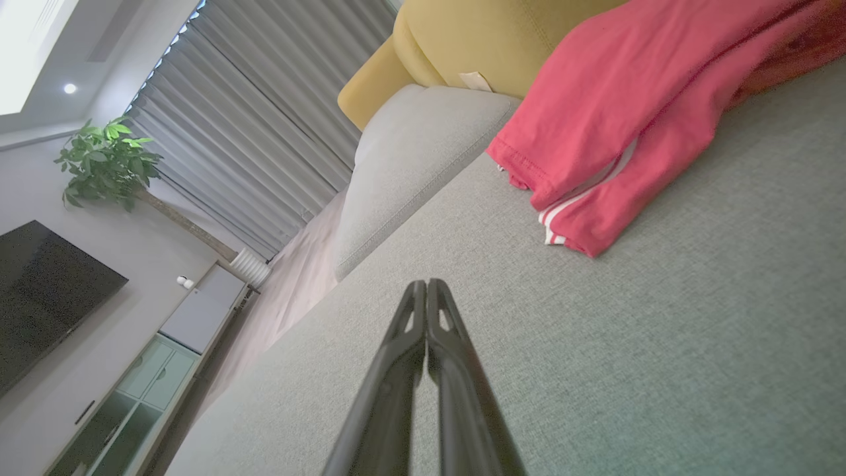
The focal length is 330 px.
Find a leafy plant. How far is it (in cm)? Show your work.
Location: (106, 162)
Endpoints: (71, 204), (136, 137)
Size in the image = sqrt((136 - 71)^2 + (204 - 137)^2) = 93 px
True size ≈ 77.6 cm
Distance from the camera = focal length * true size / size in the image = 330 * 77.6 / 93 = 275.4 cm
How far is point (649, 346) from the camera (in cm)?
14.6
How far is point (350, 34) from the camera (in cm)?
311.9
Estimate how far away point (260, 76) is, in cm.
318.8
